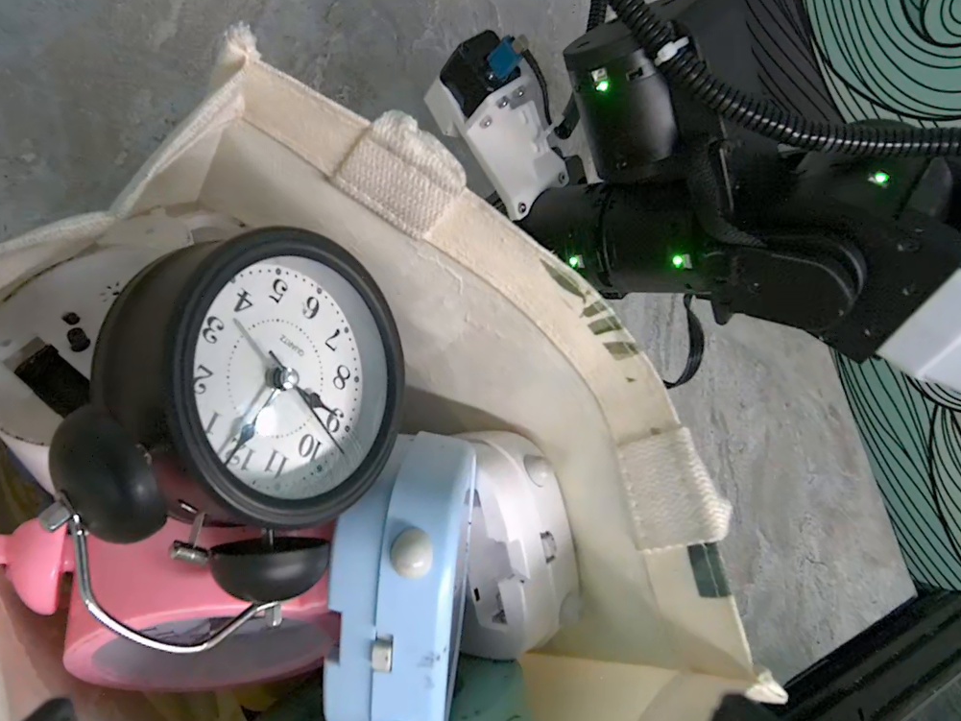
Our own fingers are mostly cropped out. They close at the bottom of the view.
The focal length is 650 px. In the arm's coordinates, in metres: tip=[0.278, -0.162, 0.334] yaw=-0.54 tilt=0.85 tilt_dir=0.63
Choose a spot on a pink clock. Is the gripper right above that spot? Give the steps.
Pink clock: pixel (161, 594)
Spot straight below the gripper: (229, 629)
Gap right in the picture ≈ -0.023 m
Gap up in the picture ≈ 0.011 m
Picture right, in the arm's axes = (cos(yaw), sin(yaw)) = (cos(-0.54), sin(-0.54)) = (0.858, -0.514)
Picture up, in the arm's axes = (-sin(yaw), cos(yaw)) = (0.514, 0.858)
Move = gap right · picture right + gap up · picture up = -0.023 · (0.858, -0.514) + 0.011 · (0.514, 0.858) = (-0.014, 0.021) m
Target = tip + move = (0.278, -0.162) + (-0.014, 0.021) = (0.264, -0.141) m
Distance to move = √((-0.014)² + 0.021²) = 0.025 m
Lined up (within 0.02 m)? 0.025 ≥ 0.02, so no
